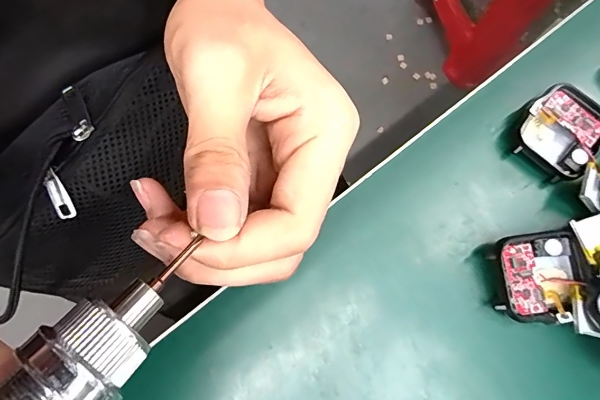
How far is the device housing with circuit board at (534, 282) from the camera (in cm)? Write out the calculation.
Edges: (497, 278), (586, 278)
Real size ~ 4.1 cm
Size in pixels = 586 - 497 = 89 px
Focal length ~ 400 px
Depth = focal length * real size / size in pixels = 400 * 4.1 / 89 = 18.4 cm
